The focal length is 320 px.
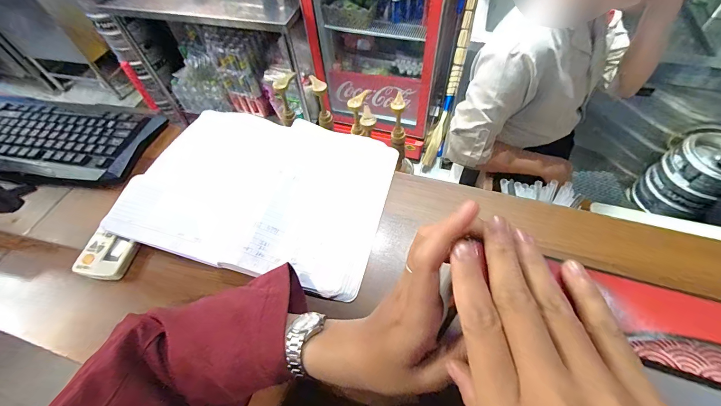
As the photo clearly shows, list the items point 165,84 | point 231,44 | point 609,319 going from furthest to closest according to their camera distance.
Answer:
point 165,84
point 231,44
point 609,319

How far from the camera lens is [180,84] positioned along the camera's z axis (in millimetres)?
1914

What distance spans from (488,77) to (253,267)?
0.539 meters

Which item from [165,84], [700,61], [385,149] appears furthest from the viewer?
[165,84]

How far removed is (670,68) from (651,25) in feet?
3.628

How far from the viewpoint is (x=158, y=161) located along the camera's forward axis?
46.8cm

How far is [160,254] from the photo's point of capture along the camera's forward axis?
1.333 ft

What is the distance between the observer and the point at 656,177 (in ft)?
4.350

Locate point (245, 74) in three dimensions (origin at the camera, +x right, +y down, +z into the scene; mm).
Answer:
(-663, -740, 1830)

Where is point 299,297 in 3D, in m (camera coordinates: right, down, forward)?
(-0.069, 0.106, 0.354)

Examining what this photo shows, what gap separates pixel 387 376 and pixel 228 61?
6.335ft

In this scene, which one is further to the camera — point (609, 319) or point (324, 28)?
point (324, 28)

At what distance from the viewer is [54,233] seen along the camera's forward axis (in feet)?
1.556

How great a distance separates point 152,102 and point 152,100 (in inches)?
0.86

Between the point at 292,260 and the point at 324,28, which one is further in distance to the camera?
the point at 324,28

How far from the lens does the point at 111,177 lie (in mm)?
482

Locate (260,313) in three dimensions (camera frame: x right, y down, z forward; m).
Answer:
(-0.085, 0.094, 0.269)

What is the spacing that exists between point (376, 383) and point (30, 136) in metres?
0.681

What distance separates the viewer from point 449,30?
165.6cm

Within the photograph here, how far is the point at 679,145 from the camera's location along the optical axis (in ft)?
4.085

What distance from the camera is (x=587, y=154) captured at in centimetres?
139.5

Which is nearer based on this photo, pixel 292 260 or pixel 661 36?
pixel 292 260

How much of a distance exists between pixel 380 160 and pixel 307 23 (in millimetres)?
1331
